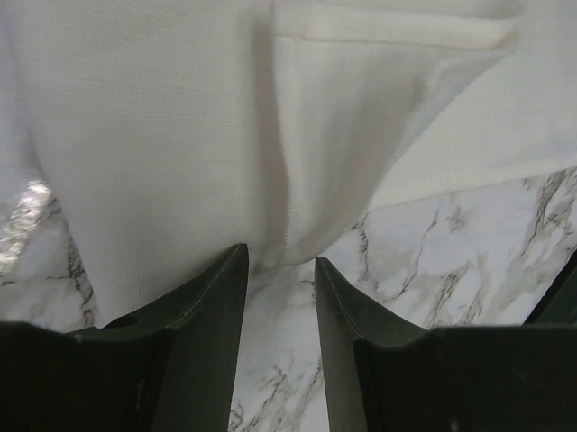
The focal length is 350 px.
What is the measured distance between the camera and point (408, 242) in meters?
0.195

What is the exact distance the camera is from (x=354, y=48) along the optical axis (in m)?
0.146

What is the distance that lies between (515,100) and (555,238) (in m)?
0.127

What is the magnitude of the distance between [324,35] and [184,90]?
60 millimetres

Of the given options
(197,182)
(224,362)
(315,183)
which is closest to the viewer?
(224,362)

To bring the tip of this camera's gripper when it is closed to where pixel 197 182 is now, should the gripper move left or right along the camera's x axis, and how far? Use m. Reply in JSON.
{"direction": "left", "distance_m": 0.030}

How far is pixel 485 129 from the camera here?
0.188 metres

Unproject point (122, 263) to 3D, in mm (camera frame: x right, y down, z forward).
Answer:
(-66, 17, 136)

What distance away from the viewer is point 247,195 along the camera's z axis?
151 millimetres

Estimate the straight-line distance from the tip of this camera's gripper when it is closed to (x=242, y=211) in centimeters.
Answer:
2.7

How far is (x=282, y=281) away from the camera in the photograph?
17.0 centimetres

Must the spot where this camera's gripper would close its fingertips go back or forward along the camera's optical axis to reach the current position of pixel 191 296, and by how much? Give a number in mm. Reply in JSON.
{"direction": "back", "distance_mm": 52}

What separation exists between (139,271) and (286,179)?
0.071 meters

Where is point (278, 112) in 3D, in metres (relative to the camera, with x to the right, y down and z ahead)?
(-0.005, -0.044, 0.144)

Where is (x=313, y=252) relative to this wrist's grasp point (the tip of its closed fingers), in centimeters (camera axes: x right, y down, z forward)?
(1.7, -0.3, 2.2)

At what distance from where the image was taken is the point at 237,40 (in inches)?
5.10

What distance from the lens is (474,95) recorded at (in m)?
0.177

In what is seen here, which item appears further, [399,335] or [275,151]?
[275,151]

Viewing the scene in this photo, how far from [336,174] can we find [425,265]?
88 millimetres

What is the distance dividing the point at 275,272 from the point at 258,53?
0.094m

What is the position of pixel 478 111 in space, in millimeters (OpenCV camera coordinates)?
(97, -57, 181)

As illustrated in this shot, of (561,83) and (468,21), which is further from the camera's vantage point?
(561,83)

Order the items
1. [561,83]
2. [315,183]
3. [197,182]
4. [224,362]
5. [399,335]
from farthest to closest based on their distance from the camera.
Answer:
[561,83], [315,183], [197,182], [224,362], [399,335]

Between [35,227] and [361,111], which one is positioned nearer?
[35,227]

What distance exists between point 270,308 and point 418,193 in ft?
0.316

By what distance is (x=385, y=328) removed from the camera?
0.244ft

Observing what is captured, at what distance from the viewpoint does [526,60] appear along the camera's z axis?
181 millimetres
